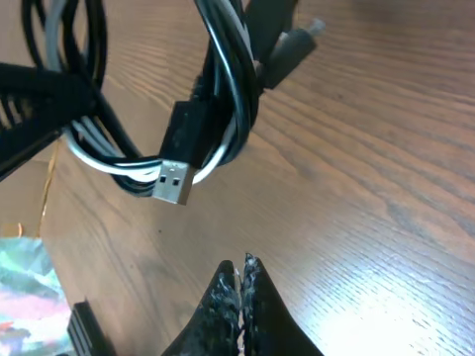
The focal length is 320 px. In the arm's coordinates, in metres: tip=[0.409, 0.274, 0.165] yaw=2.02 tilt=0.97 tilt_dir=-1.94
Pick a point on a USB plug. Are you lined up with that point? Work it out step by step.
USB plug: at (172, 185)
Where the gripper would land if lowered vertically: (412, 268)
Gap right in the image: about -0.013 m
Gap up in the image: about 0.033 m
Image right, in the arm's axes = (cos(yaw), sin(yaw)) = (cos(2.02), sin(2.02)) = (-0.434, 0.901)
Image up, in the arm's axes = (-sin(yaw), cos(yaw)) = (-0.901, -0.434)
Move = gap right * image right + gap up * image up = -0.013 * (-0.434, 0.901) + 0.033 * (-0.901, -0.434) = (-0.024, -0.026) m
New position = tip + move = (0.409, 0.274) + (-0.024, -0.026) = (0.385, 0.248) m
Distance to move = sqrt((-0.024)^2 + (-0.026)^2) = 0.035 m
Lined up (within 0.02 m)? 0.035 >= 0.02, so no
